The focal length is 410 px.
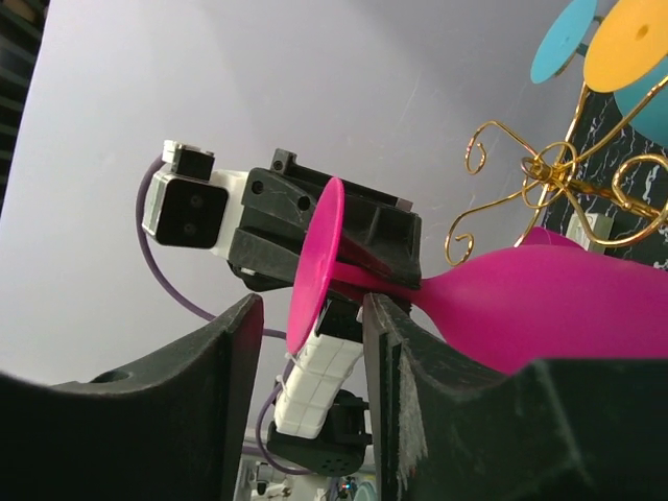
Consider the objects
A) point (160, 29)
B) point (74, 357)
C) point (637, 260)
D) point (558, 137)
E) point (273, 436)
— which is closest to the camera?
point (273, 436)

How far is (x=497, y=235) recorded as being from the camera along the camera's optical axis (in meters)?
0.83

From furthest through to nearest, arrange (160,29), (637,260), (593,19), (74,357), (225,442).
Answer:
(74,357), (160,29), (637,260), (593,19), (225,442)

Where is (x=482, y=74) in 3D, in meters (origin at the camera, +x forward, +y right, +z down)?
(0.773, 0.281, -0.341)

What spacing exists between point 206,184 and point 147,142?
53.1cm

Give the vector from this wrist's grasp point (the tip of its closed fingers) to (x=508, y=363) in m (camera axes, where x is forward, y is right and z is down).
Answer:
(0.007, 0.075, 0.025)

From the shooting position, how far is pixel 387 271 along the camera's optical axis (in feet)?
0.56

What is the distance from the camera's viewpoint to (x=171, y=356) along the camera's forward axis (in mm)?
86

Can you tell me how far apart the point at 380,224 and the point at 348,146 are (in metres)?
0.56

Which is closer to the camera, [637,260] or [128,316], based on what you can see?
[637,260]

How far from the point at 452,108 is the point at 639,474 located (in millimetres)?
825

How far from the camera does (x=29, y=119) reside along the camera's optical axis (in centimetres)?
66.3

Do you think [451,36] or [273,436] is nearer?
[273,436]

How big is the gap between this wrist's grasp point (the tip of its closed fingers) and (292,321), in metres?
0.03

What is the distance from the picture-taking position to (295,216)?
8.70 inches

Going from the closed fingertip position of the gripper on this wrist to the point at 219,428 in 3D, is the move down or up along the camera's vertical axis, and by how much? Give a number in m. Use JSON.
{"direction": "down", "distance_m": 0.021}

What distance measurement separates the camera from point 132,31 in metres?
0.67

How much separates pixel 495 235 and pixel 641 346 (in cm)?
71.2

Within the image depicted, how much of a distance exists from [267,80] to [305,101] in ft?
0.24

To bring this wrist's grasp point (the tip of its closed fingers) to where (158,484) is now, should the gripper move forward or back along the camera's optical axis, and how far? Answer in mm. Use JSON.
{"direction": "back", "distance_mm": 87}

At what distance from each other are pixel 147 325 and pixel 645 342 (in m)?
0.76

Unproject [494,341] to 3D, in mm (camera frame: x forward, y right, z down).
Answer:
(160, 63, 34)

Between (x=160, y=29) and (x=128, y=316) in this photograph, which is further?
(x=128, y=316)

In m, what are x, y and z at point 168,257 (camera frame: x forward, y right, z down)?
(0.738, -0.299, 0.005)

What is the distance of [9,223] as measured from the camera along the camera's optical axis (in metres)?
0.68

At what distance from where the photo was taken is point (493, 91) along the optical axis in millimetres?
781

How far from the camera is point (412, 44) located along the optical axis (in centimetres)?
74.3
